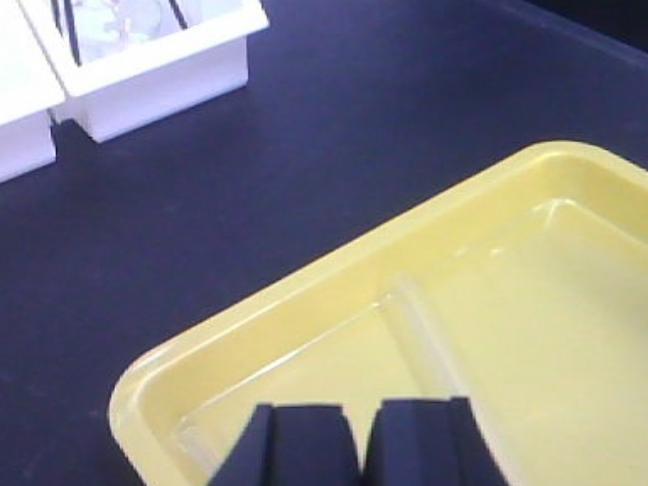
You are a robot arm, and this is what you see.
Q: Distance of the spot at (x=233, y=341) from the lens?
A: That's 41.8 cm.
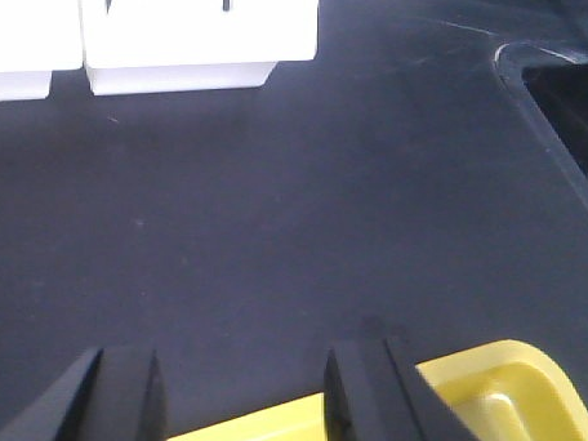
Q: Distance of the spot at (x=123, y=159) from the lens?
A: That's 41.2 cm.
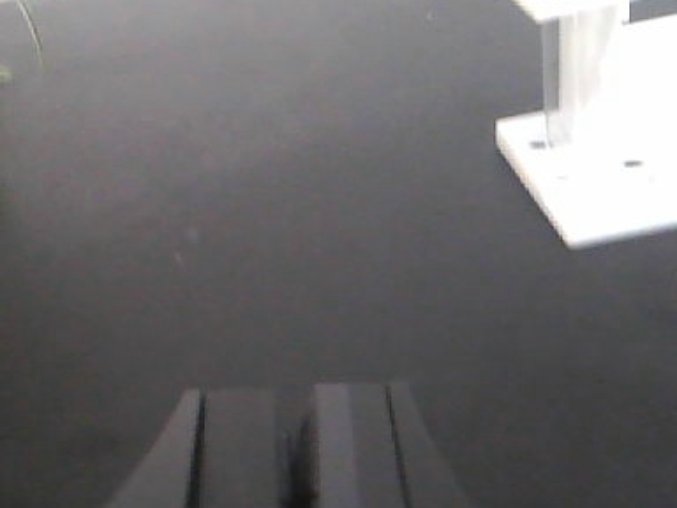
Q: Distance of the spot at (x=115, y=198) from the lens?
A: That's 46.4 cm.
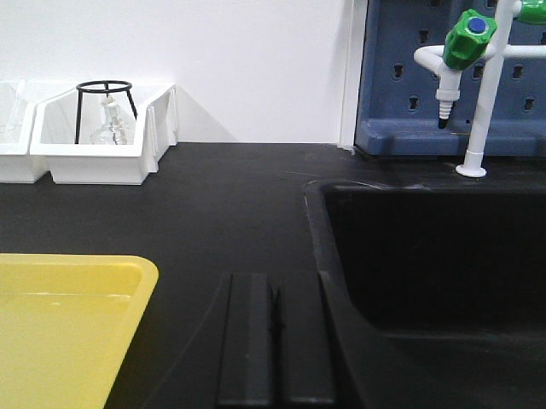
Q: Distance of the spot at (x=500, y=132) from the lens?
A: That's 71.3 cm.
